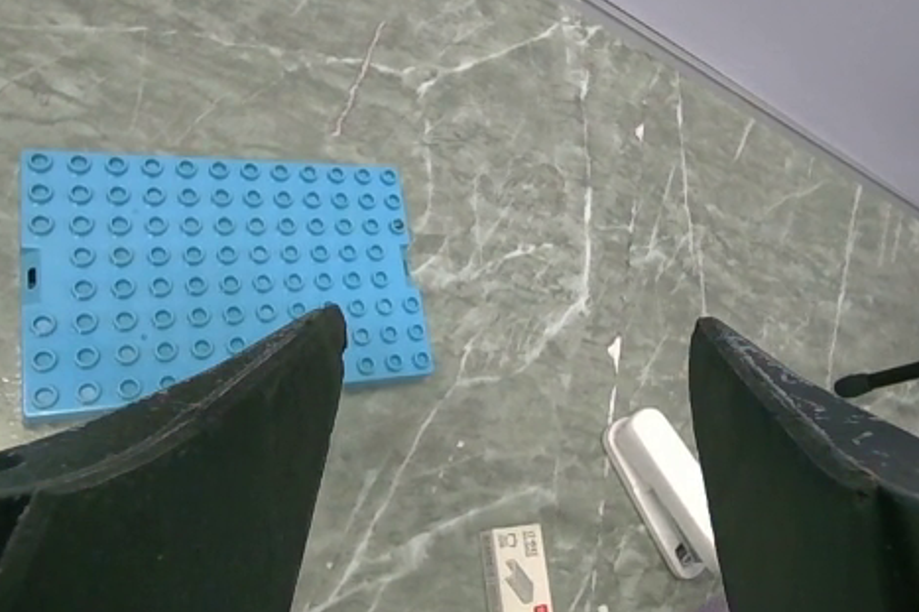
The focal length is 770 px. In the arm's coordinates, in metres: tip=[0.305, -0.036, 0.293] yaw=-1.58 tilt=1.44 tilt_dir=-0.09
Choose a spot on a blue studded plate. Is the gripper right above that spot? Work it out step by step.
Blue studded plate: at (162, 262)
Going straight down, the gripper lands at: (205, 532)
Offset right in the image ~ -0.051 m
Offset up in the image ~ 0.115 m
Image right, in the arm's axes = (cos(yaw), sin(yaw)) = (cos(-1.58), sin(-1.58)) = (-0.009, -1.000)
Image up, in the arm's axes = (-sin(yaw), cos(yaw)) = (1.000, -0.009)
Move = offset right * image right + offset up * image up = -0.051 * (-0.009, -1.000) + 0.115 * (1.000, -0.009) = (0.115, 0.050) m
Target = tip + move = (0.305, -0.036) + (0.115, 0.050) = (0.420, 0.014) m
Distance to move = sqrt(0.115**2 + 0.050**2) = 0.125 m
Lined up (within 0.02 m)? 0.125 >= 0.02, so no
